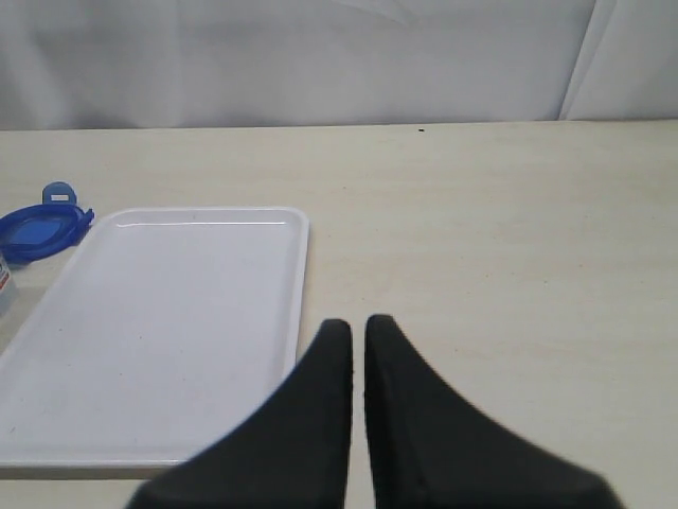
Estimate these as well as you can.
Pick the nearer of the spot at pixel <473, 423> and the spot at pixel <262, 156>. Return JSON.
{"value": "spot at pixel <473, 423>"}
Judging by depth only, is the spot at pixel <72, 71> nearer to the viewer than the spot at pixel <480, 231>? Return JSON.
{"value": false}
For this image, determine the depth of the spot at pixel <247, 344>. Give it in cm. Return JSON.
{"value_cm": 37.8}
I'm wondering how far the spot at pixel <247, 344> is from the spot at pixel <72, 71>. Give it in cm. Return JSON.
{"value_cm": 48.7}
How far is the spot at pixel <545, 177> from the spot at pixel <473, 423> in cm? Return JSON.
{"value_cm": 55.2}
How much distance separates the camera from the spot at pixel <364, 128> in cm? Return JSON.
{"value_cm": 69.1}
